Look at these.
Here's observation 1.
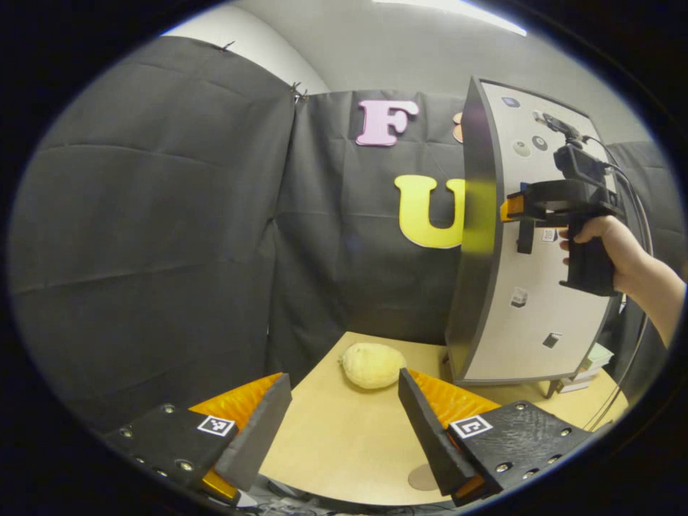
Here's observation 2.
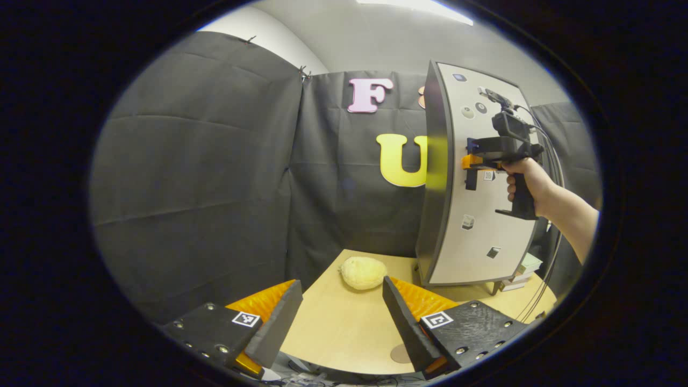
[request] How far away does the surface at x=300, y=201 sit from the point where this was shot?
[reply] About 101.1 cm.
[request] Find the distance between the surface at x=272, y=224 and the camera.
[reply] About 86.9 cm.
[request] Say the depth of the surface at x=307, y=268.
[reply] About 105.8 cm.
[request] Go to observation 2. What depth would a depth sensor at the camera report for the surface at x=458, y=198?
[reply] About 36.4 cm.
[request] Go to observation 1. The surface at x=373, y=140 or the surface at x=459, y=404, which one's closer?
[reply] The surface at x=459, y=404.
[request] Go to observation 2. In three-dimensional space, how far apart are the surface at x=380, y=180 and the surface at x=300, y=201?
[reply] About 48.6 cm.
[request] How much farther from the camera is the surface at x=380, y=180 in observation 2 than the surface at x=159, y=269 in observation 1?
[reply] 34.0 cm.
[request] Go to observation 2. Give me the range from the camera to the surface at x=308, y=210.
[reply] About 101.1 cm.
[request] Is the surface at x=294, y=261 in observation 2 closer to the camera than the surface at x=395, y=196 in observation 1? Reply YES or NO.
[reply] NO.
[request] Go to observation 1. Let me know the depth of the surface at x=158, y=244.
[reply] About 53.4 cm.
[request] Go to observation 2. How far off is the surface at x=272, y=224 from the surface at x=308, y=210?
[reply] About 23.6 cm.
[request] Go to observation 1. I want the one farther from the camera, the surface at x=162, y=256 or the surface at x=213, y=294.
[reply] The surface at x=213, y=294.
